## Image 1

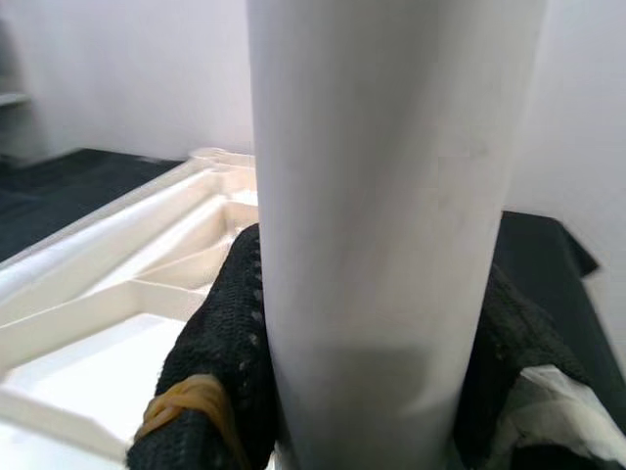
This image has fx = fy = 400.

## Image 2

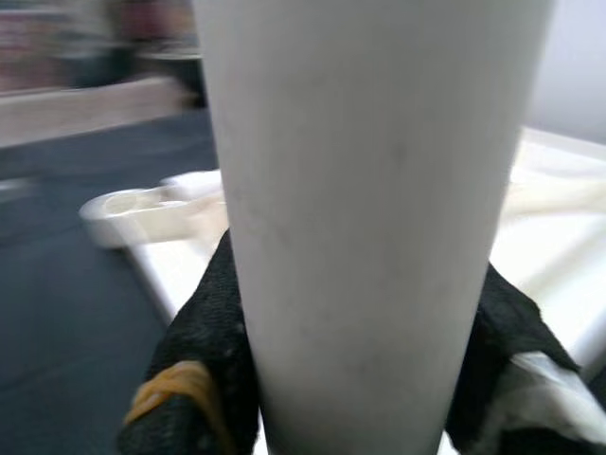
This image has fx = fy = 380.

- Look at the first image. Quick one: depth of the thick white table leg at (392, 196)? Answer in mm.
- 55 mm
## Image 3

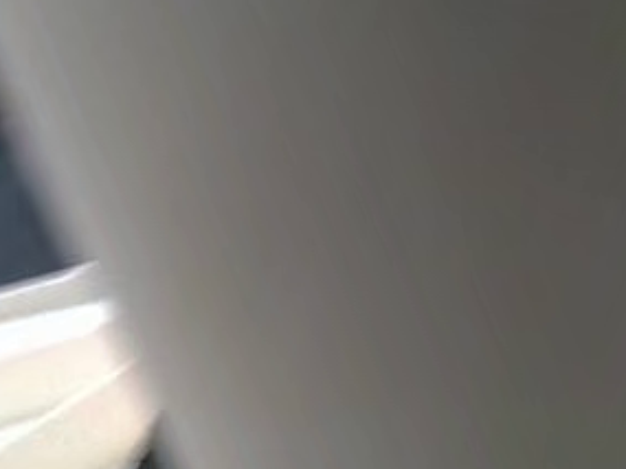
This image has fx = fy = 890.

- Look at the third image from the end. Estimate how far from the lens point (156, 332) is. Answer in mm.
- 288 mm
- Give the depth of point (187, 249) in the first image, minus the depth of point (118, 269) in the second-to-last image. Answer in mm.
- 118 mm
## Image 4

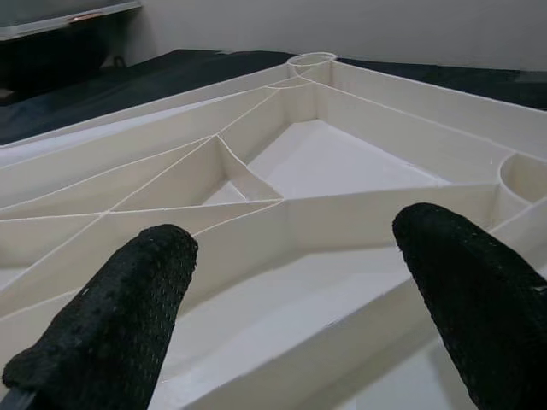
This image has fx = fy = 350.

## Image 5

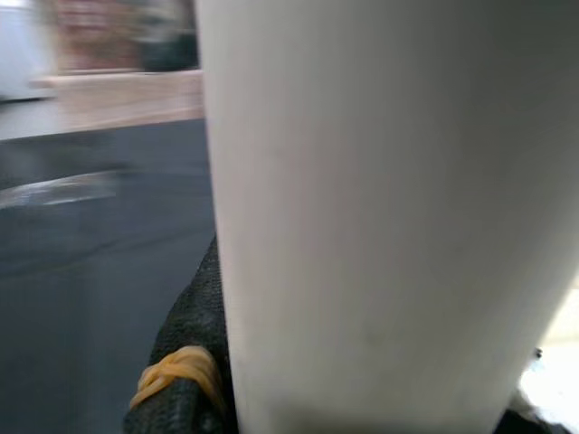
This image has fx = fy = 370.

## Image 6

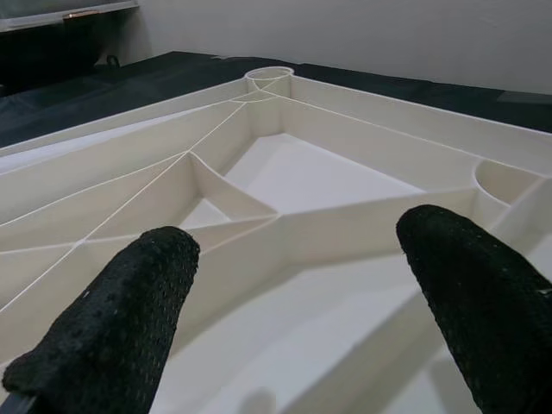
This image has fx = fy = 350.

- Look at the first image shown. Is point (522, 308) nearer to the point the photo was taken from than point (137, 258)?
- yep
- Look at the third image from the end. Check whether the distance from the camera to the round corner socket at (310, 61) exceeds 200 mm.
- yep
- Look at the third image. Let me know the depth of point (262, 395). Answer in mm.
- 65 mm
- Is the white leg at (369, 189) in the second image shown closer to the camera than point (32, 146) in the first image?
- yep
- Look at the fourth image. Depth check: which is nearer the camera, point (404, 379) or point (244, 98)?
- point (404, 379)
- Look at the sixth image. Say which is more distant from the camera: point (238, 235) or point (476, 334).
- point (238, 235)
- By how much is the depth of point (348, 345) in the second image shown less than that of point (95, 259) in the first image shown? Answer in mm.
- 303 mm
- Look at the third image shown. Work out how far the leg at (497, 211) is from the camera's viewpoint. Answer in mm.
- 52 mm
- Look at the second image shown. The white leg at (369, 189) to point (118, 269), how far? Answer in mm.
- 259 mm
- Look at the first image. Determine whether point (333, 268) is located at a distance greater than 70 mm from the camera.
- nope
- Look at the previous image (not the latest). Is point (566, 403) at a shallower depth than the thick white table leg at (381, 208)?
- nope
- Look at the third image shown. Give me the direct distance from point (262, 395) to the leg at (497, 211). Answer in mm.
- 24 mm
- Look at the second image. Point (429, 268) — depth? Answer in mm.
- 57 mm
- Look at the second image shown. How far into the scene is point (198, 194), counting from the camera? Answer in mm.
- 329 mm
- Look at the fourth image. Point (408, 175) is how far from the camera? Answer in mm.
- 243 mm
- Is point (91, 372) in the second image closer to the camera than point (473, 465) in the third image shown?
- nope
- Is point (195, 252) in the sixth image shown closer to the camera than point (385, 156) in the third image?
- nope
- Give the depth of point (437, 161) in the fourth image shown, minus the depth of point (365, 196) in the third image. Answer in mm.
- 182 mm
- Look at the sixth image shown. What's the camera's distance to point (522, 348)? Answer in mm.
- 59 mm
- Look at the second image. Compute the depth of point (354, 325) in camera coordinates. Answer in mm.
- 52 mm
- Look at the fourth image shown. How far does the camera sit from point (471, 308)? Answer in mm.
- 70 mm
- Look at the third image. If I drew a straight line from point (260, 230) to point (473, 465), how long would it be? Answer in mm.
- 22 mm
